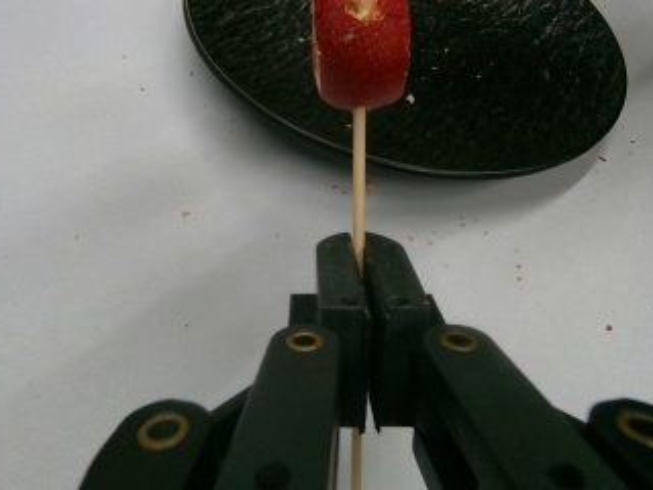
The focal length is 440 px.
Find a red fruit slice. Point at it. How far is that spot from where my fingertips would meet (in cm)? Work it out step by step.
Where the fingertips would meet: pixel (348, 274), depth ≈ 11.4 cm
Red fruit slice: pixel (360, 25), depth ≈ 8.2 cm
Forward = object depth - fingertip depth = 8.2 - 11.4 = -3.2 cm
Right of the fingertips ≈ 0.0 cm
Down from the fingertips ≈ -4.9 cm
Straight-line distance = √(forward² + right² + down²) = √((-3.2)² + 0.0² + (-4.9)²) = 5.9 cm
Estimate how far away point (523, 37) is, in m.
0.23
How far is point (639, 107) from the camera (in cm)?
22.7
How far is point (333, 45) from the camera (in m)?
0.08
